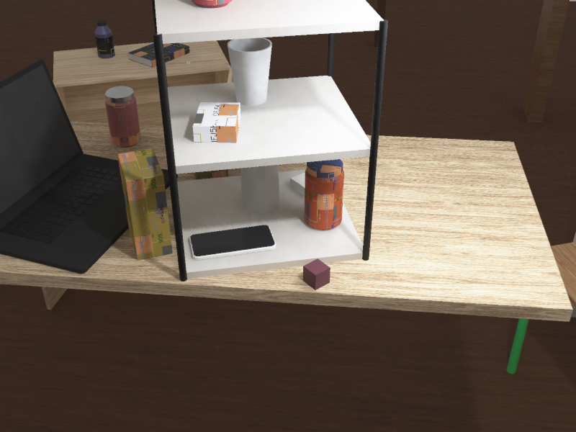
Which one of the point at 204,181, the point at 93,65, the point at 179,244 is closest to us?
the point at 179,244

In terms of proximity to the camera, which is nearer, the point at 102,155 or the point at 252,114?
the point at 252,114

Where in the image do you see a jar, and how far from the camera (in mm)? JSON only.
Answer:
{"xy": [122, 117], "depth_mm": 1532}

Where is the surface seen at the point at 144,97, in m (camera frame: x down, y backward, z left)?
(-0.458, -2.711, 0.555)

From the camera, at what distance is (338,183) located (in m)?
1.234

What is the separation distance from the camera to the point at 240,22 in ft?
3.258

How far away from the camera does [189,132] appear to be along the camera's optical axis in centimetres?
116.1

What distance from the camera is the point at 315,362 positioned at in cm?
223.9

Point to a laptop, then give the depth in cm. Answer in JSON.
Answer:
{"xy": [53, 181], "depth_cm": 143.6}

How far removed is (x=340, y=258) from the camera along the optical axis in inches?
48.29

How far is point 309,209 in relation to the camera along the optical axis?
126.8cm

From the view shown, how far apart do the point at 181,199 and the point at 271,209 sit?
7.25 inches

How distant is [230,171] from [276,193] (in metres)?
0.199

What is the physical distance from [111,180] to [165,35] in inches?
21.58

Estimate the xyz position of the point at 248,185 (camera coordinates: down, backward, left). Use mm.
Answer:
(-57, -1305, 74)

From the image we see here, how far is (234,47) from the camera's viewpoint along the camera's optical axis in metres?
1.236

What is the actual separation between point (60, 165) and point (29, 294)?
120.4 cm

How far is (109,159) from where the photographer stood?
151.1cm

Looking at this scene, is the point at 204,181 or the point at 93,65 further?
the point at 93,65
